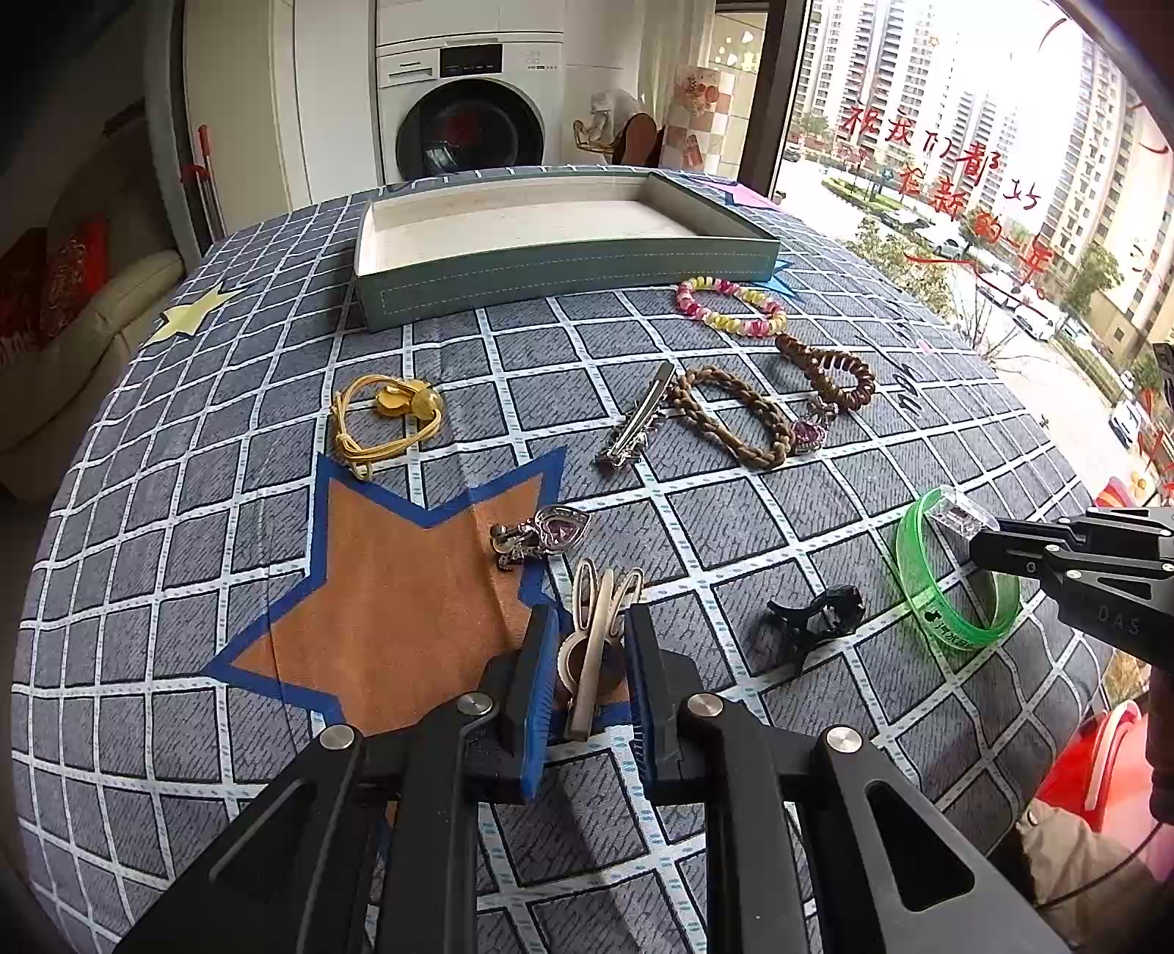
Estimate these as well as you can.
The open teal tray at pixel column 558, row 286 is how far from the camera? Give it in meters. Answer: approximately 0.251 m
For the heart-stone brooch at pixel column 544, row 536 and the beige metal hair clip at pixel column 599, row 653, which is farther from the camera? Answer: the heart-stone brooch
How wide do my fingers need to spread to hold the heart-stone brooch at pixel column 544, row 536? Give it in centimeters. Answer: approximately 1.5 cm
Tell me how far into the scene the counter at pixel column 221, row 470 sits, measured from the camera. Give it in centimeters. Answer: approximately 15.9 cm
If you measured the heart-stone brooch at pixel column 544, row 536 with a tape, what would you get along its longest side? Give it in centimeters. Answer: approximately 3.4 cm
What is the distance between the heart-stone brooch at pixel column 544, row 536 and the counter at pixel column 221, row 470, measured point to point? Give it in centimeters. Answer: approximately 16.0 cm
